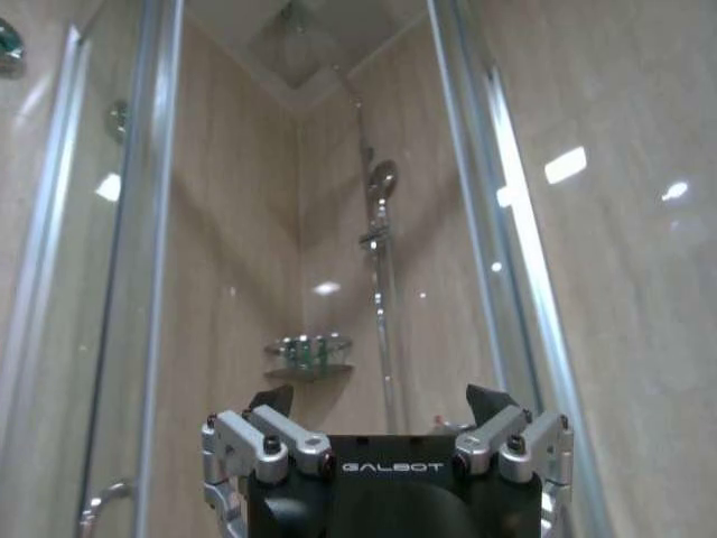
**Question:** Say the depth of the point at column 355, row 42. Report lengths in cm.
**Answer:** 143.1

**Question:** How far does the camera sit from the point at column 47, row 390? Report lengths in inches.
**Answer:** 29.1

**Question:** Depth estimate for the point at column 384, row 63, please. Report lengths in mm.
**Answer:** 1469

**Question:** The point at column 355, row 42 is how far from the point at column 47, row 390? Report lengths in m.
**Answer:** 1.260

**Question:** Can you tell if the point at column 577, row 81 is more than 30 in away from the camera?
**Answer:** Yes

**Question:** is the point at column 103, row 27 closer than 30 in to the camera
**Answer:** No

